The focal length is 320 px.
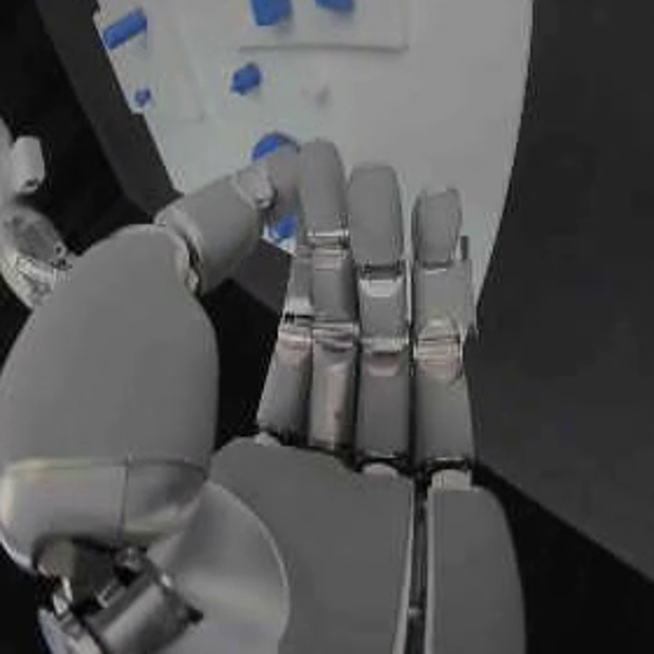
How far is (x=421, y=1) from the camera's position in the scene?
10.0cm

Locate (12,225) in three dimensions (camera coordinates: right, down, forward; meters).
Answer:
(-0.323, -0.074, 0.208)

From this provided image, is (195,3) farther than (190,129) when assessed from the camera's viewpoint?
No

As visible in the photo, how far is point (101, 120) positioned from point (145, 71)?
34.5cm

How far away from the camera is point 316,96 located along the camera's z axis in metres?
0.15

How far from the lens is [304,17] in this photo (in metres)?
0.12

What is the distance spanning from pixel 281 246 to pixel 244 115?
0.12 meters

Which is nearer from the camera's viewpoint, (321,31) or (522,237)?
(321,31)

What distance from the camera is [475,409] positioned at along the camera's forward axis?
273 millimetres

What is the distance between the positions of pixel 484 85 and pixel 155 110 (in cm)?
30.7

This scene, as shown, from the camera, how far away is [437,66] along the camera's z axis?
0.12 meters

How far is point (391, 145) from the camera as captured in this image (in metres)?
0.16

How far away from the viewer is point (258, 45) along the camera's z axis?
14.9 cm

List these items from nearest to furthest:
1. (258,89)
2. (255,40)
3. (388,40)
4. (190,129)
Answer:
(388,40) → (255,40) → (258,89) → (190,129)

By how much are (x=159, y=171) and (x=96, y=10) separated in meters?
0.21

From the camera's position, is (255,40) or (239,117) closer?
(255,40)

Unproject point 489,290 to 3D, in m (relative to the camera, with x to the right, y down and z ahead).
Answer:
(0.102, -0.015, 0.188)

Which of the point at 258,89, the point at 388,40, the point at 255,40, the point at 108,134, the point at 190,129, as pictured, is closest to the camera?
the point at 388,40

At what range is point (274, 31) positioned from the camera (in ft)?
0.45

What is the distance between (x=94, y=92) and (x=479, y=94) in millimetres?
576

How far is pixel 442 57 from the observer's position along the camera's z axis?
11.3cm

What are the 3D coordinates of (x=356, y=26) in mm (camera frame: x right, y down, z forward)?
(19, -105, 116)

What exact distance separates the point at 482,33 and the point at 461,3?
0.01 metres
